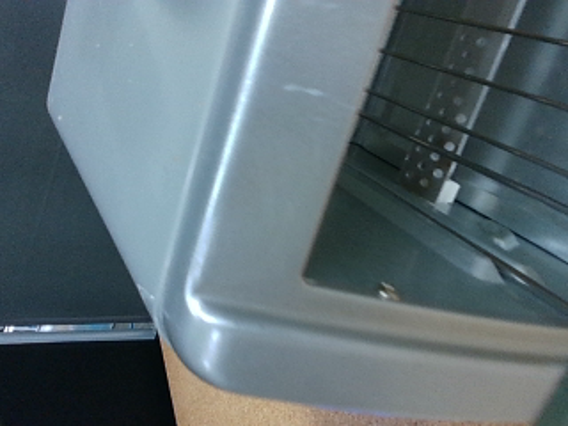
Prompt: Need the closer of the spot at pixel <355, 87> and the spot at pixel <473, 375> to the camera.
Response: the spot at pixel <355, 87>

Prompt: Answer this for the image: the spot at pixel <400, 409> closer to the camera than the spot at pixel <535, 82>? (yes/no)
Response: yes

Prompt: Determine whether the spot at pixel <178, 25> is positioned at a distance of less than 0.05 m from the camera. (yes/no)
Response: no

